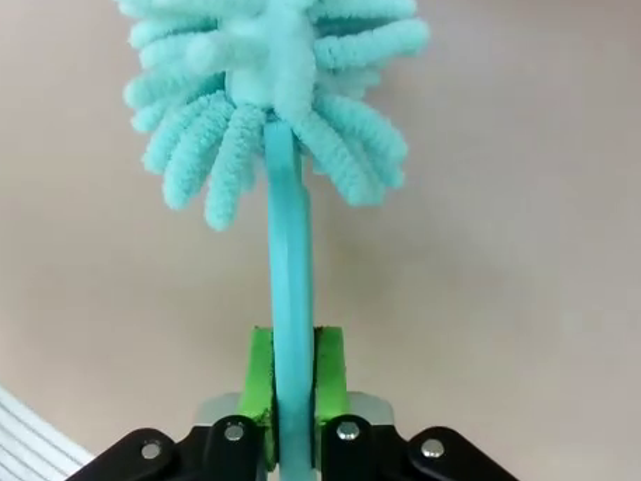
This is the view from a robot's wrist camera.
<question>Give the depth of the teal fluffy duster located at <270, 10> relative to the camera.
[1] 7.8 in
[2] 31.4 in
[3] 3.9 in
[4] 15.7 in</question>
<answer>3</answer>
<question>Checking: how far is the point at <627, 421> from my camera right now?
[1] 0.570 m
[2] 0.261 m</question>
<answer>2</answer>
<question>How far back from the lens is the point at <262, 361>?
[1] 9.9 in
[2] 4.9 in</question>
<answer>2</answer>
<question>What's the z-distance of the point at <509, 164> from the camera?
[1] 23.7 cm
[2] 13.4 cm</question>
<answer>1</answer>
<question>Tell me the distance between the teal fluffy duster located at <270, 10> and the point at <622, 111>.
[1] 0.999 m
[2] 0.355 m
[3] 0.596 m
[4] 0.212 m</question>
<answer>4</answer>
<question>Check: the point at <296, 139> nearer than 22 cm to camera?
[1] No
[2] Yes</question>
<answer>2</answer>
